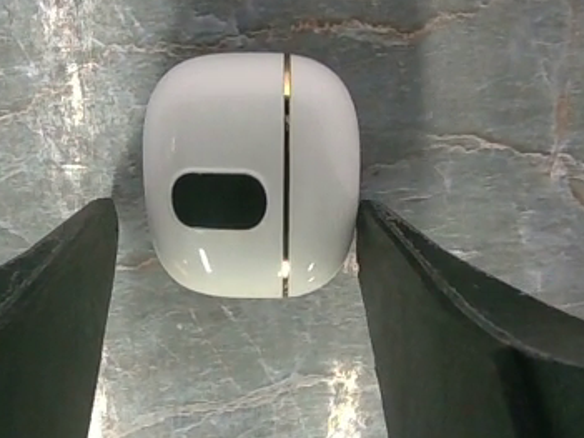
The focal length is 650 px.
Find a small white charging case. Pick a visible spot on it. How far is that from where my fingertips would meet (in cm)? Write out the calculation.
Where the fingertips would meet: at (236, 217), depth ≈ 14.9 cm
Small white charging case: at (250, 132), depth ≈ 12.6 cm
Forward = object depth - fingertip depth = 12.6 - 14.9 = -2.3 cm
Right of the fingertips ≈ 0.3 cm
Down from the fingertips ≈ -2.0 cm
Total distance = √(forward² + right² + down²) = √((-2.3)² + 0.3² + (-2.0)²) = 3.1 cm
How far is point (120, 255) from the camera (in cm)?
16.1
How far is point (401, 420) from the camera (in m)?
0.108
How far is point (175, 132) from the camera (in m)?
0.128
